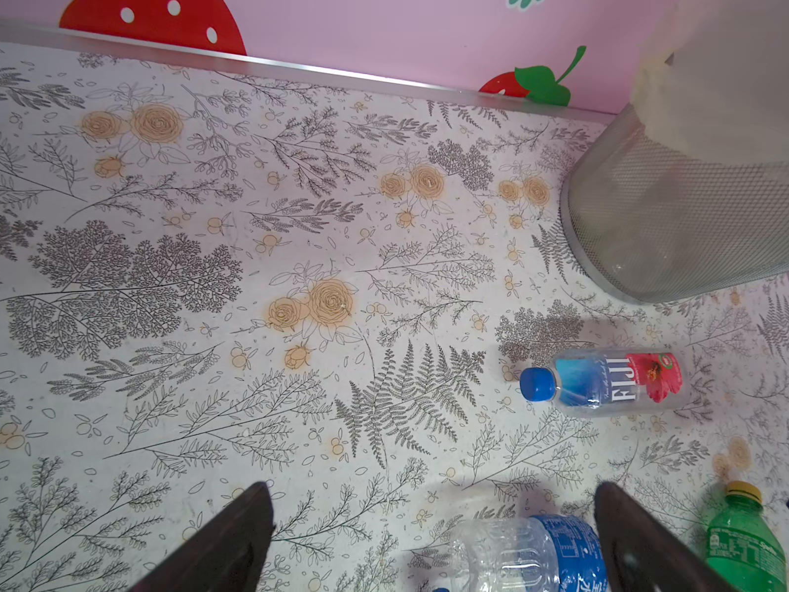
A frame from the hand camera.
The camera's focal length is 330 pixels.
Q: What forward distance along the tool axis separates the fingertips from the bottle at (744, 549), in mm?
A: That'd be 136 millimetres.
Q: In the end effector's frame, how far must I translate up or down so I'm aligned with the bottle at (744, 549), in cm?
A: Move the gripper 27.5 centimetres down.
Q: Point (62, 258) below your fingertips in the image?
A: No.
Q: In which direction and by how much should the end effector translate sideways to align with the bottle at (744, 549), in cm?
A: Roughly 31.6 centimetres to the right.
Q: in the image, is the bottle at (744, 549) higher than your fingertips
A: No.
